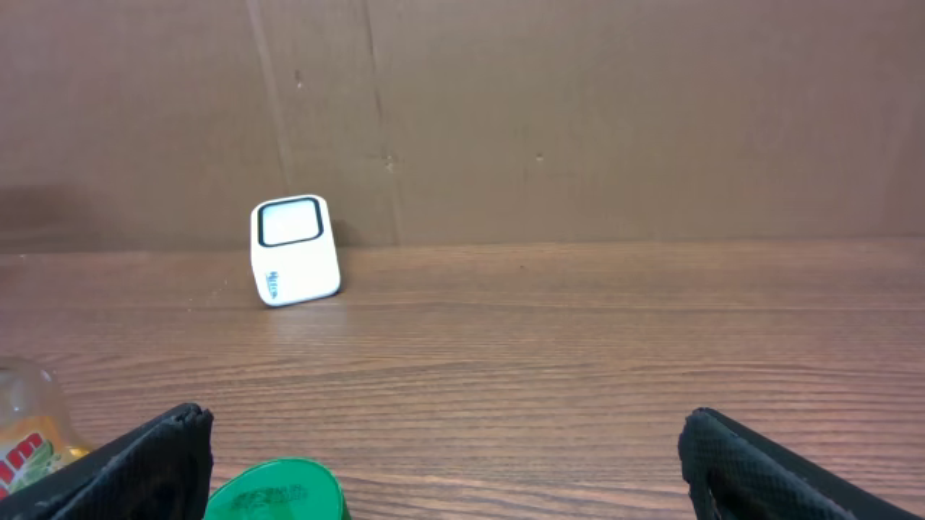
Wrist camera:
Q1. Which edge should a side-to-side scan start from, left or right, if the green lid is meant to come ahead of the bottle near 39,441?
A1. right

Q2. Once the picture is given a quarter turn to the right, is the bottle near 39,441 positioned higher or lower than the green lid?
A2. higher

